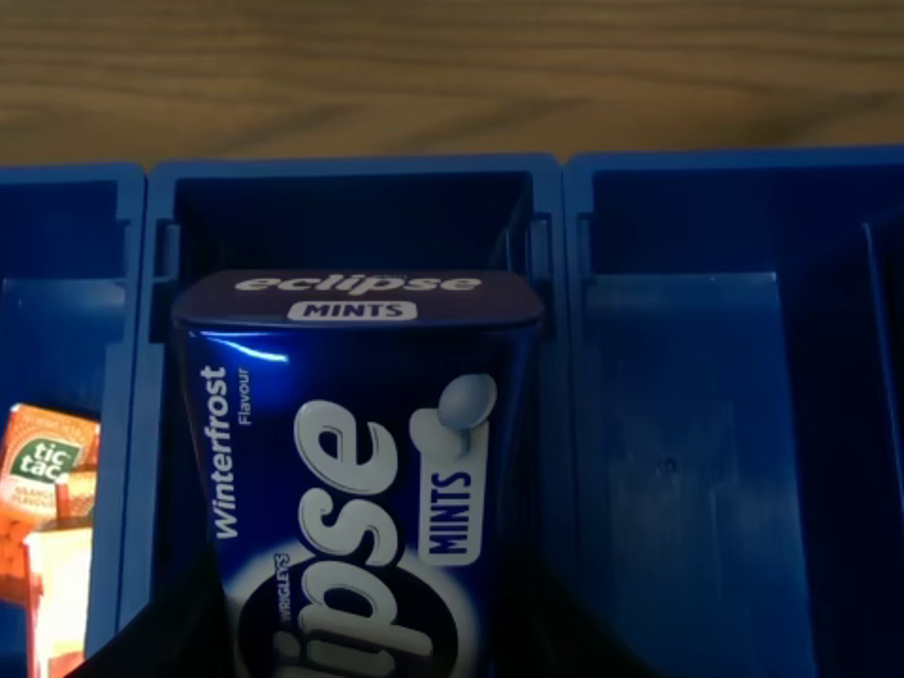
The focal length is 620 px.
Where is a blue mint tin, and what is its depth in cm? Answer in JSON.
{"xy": [353, 377], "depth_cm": 6.1}
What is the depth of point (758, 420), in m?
0.21
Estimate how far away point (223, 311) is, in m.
0.07
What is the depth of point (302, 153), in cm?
23.8
